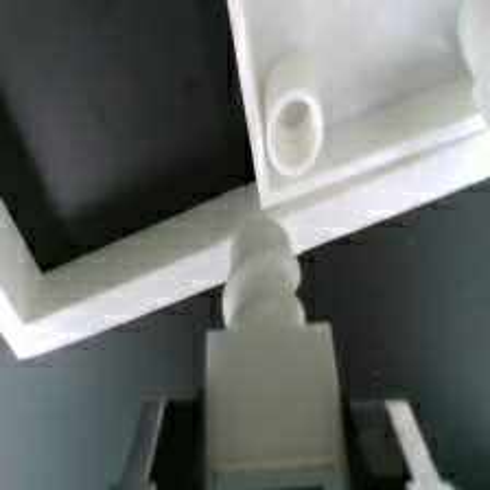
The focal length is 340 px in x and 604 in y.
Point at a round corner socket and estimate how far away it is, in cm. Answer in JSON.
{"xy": [294, 125], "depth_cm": 22.2}
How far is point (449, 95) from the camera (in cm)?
21.3
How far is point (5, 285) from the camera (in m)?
0.244
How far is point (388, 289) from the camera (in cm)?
29.0
